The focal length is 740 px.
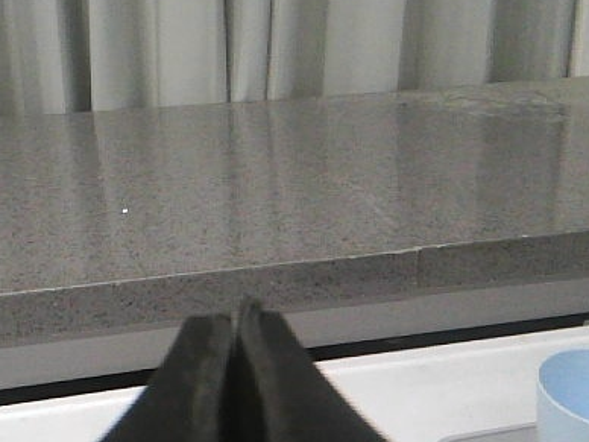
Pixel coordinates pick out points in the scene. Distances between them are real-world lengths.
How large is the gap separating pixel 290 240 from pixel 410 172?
0.228m

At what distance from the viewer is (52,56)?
1.079 m

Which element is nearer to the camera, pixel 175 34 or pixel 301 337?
pixel 301 337

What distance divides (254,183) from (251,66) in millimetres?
440

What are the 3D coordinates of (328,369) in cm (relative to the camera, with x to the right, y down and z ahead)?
(2.8, 12.2, 62.5)

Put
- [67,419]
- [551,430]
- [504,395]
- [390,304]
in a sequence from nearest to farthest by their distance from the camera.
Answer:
1. [551,430]
2. [67,419]
3. [504,395]
4. [390,304]

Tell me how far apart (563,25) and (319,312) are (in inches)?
35.35

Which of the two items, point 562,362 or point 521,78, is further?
point 521,78

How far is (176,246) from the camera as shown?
61.8cm

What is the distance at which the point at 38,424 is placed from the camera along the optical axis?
54.9 cm

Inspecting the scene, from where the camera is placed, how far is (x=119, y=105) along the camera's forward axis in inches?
44.98

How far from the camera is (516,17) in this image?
50.69 inches

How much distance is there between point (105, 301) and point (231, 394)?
1.552ft

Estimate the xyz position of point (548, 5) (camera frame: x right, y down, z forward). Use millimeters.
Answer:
(423, -361, 1279)

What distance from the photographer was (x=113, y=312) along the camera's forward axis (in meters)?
0.565

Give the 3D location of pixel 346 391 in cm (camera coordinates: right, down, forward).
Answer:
(4.0, 13.3, 59.8)

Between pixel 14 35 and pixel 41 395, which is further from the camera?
pixel 14 35

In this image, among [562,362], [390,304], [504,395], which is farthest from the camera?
[390,304]

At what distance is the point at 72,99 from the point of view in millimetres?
1115

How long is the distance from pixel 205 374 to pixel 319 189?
665 mm

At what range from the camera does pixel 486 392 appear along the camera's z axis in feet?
1.967

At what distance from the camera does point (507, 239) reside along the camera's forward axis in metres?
0.640

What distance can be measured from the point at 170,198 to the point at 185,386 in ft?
2.124
